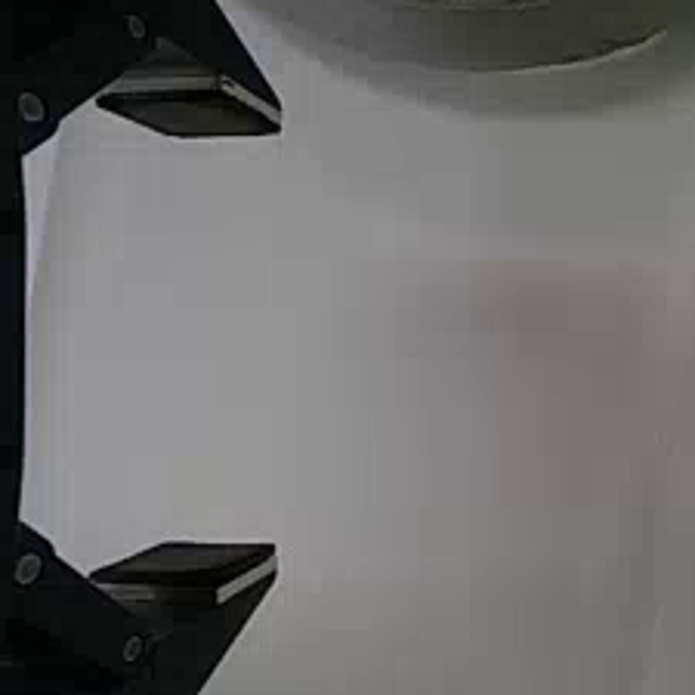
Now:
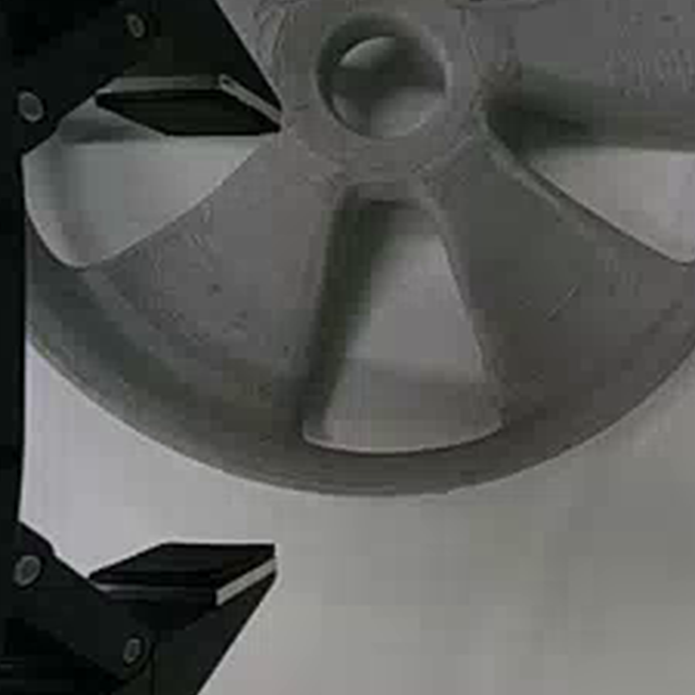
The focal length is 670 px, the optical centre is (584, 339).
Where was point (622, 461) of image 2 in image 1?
out of view
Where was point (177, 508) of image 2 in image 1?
[323, 159]
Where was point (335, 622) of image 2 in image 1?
[503, 261]
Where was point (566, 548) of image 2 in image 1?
out of view
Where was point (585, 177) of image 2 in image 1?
out of view
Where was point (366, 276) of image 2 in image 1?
out of view
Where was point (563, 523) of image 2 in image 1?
out of view
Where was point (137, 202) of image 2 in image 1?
out of view
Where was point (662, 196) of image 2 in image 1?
out of view
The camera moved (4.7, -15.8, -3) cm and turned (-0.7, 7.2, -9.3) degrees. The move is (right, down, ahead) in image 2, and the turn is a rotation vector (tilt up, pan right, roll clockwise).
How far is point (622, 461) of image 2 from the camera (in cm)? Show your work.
In image 1: out of view, so can't triangulate
Depth by eye ~ 29.2 cm
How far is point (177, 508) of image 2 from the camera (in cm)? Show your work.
In image 1: (323, 159)
Lens distortion: small
Without the rotation = (323, 159) rotated by (0.7, -7.2, 9.3) degrees = (256, 90)
Parallax in y = 90 - 508 = -418 px
Pixels from centre = 90 - 339 = -249 px
Depth = (focal length * move down - pixels from centre * move ahead) / parallax = (670 * (-15.8) - (-249) * (-3)) / (-418) = (-10586 - 747) / (-418) = -11333 / (-418) = 27.1 cm
